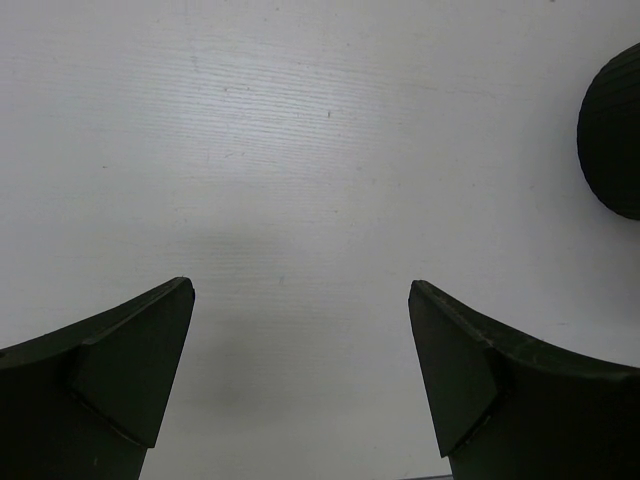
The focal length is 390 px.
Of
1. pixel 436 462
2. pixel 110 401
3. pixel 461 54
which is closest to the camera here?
pixel 110 401

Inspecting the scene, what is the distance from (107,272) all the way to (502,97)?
1.274 feet

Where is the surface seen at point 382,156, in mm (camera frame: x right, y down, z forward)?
(63, -79, 354)

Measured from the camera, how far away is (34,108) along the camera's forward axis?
29.9cm

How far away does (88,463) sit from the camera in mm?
85

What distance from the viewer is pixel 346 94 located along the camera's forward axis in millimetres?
343

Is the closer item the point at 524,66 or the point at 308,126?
the point at 308,126

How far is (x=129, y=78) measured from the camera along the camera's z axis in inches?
12.19

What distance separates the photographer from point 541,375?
0.063 metres

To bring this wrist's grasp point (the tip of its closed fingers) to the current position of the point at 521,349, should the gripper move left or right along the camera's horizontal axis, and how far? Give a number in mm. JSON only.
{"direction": "right", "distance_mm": 49}

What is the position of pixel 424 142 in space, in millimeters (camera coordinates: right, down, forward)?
(103, -93, 360)

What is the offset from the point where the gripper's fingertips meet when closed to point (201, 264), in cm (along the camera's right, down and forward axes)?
(-8.9, 0.1, 18.4)

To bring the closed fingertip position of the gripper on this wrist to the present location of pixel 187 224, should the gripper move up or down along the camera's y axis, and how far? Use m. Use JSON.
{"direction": "up", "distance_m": 0.033}

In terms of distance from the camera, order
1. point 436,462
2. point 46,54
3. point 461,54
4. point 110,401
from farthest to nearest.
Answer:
point 436,462
point 461,54
point 46,54
point 110,401

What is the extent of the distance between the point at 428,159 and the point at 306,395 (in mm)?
245

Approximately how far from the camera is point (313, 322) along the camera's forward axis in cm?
35.6

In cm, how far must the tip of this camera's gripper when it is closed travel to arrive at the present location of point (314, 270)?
20.3

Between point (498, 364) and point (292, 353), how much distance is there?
0.293 meters

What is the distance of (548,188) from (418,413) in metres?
0.259

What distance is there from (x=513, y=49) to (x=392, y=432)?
0.386m

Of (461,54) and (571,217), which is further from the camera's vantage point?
(571,217)

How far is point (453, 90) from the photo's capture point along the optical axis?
36.1 cm

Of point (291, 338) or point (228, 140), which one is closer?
point (228, 140)

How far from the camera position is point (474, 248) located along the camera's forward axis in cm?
37.9

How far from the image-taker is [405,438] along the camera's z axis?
385mm

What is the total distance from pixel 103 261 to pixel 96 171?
73 millimetres

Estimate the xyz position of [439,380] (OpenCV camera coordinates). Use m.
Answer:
(0.037, 0.040, 0.114)
